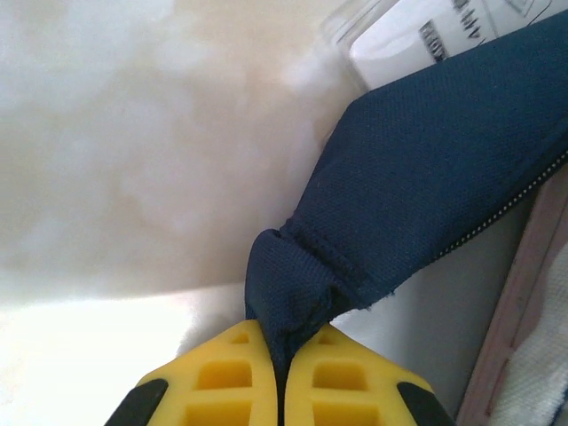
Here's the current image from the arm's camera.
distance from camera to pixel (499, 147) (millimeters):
87
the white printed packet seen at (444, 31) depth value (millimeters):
105
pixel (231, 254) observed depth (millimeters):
106
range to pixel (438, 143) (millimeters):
86
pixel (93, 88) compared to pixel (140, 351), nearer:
pixel (93, 88)
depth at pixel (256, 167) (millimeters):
101
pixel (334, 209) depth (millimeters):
87
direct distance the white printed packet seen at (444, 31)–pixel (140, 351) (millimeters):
133
